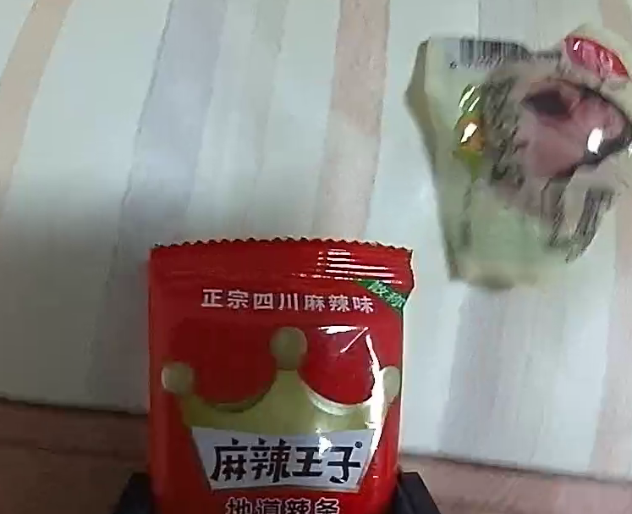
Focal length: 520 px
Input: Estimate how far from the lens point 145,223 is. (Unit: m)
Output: 0.127 metres
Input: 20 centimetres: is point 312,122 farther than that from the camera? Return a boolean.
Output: False
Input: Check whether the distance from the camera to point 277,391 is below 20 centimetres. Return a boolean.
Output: True
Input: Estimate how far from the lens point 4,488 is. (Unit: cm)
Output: 11.0 centimetres
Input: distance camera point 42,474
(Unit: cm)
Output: 11.2 centimetres
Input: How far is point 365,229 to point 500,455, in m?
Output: 0.067 metres
